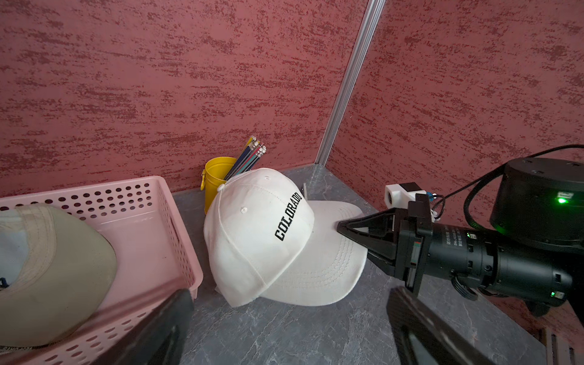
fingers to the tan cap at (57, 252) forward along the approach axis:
6.2 in
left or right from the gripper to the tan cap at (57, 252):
left
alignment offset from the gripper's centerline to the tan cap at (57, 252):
13.2 in left and 5.2 in down
